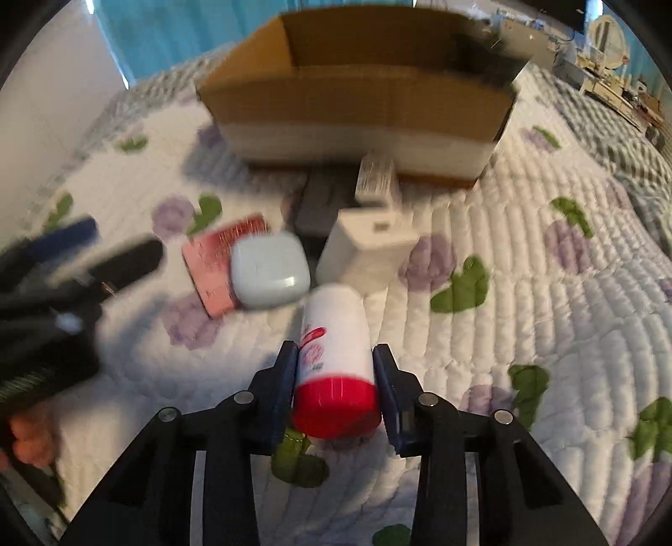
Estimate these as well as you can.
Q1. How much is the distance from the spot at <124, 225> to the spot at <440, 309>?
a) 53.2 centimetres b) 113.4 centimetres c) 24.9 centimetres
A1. c) 24.9 centimetres

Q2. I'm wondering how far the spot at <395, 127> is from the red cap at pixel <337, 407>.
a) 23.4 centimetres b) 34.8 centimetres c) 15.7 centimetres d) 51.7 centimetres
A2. c) 15.7 centimetres

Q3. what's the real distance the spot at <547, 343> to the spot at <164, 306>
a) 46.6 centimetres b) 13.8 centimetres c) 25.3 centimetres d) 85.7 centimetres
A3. c) 25.3 centimetres

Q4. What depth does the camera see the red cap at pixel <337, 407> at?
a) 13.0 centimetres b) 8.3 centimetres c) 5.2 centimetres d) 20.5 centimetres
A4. b) 8.3 centimetres

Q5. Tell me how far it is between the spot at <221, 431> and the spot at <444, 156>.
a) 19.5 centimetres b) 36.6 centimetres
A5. a) 19.5 centimetres

